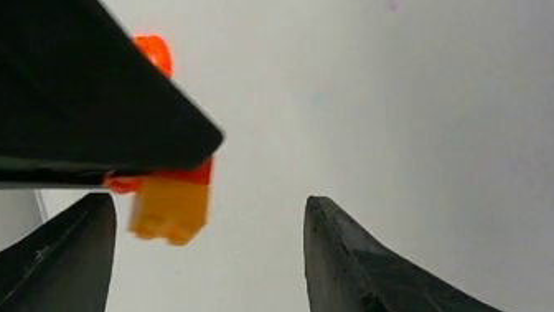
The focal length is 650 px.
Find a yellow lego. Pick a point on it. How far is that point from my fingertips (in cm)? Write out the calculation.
Where the fingertips would meet: at (206, 211), depth ≈ 14.9 cm
Yellow lego: at (170, 207), depth ≈ 15.3 cm
Forward = object depth - fingertip depth = 15.3 - 14.9 = 0.4 cm
Right of the fingertips ≈ -0.9 cm
Down from the fingertips ≈ -0.1 cm
Straight-line distance = √(forward² + right² + down²) = √(0.4² + (-0.9)² + (-0.1)²) = 1.0 cm
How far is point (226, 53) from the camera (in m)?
0.408
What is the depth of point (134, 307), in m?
0.515
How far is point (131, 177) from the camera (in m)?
0.153
